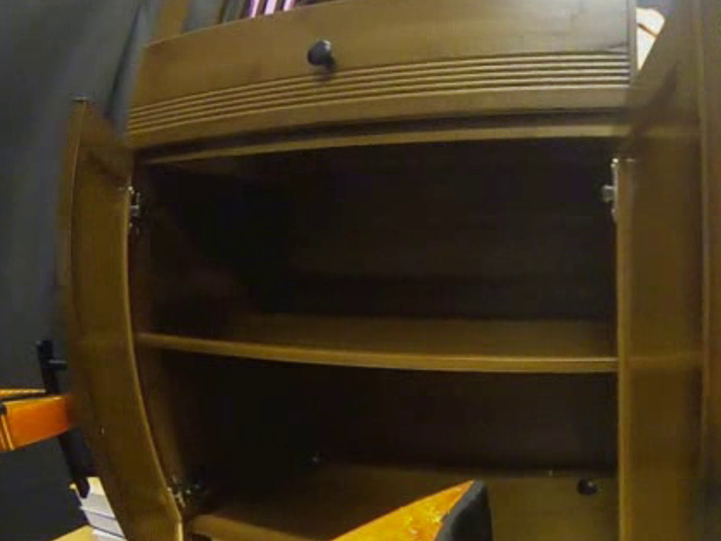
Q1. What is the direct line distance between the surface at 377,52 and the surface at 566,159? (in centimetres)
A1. 24.8

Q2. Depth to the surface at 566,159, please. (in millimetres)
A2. 571

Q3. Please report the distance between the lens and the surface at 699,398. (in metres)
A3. 0.158

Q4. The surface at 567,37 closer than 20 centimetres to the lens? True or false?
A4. False.

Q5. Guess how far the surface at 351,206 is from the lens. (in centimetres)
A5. 90.4

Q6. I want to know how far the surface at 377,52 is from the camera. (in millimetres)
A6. 511

